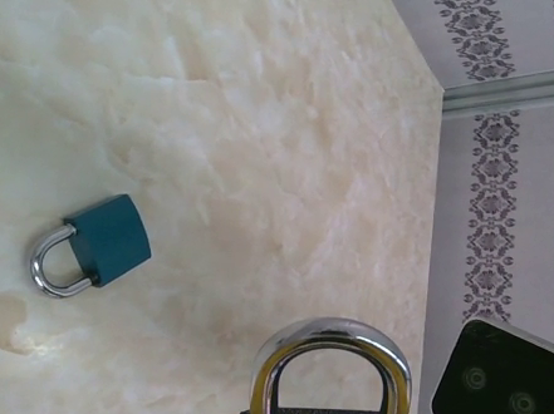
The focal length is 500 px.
Prompt: Estimate the small teal padlock's real width, not how big it looks in the image. (in inches) Return JSON.
Response: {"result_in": 1.4}

Prompt: What's the physical length of the small teal padlock? (in inches) Return JSON.
Response: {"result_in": 2.3}

